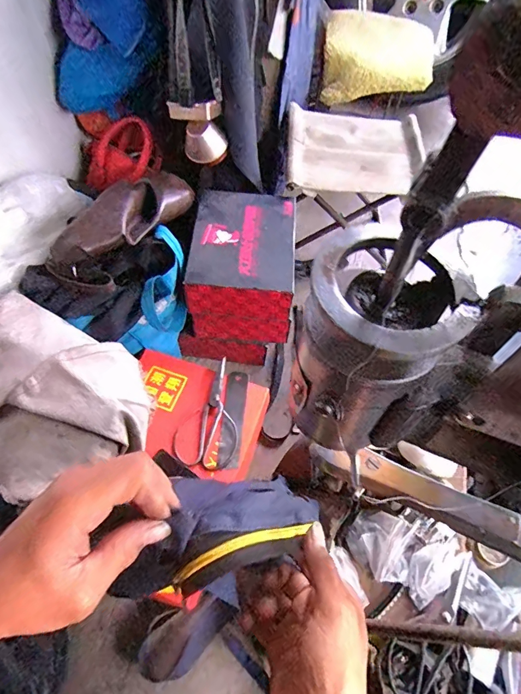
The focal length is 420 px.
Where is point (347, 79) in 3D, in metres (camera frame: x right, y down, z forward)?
(0.170, -0.526, 0.820)

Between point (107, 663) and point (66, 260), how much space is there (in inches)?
20.56

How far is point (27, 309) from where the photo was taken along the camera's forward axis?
0.54m

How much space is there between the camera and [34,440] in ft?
1.67

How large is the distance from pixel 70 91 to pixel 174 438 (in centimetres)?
59.0

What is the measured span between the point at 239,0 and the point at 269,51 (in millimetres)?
112

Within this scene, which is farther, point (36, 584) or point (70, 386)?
point (70, 386)

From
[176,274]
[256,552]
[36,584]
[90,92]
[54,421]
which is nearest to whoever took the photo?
[36,584]

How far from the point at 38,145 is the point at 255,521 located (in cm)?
91.0

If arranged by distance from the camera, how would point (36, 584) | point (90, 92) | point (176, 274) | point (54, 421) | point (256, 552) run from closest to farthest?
point (36, 584) → point (256, 552) → point (54, 421) → point (176, 274) → point (90, 92)

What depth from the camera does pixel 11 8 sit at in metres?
0.60

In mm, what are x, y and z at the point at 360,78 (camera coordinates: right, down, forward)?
(196, -529, 820)

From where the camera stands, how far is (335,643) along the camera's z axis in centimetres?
25.7

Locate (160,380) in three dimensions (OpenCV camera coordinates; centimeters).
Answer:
(-15.0, 5.0, 62.4)

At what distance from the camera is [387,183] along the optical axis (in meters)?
0.71

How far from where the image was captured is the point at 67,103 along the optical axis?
0.70 m

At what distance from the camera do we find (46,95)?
80.9cm

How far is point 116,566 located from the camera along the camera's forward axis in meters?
0.25

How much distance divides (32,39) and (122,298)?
1.599ft

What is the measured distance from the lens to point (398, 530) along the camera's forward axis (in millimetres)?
539

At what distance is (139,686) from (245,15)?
0.89 m

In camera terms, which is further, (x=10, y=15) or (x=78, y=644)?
(x=10, y=15)

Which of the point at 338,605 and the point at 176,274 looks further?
the point at 176,274
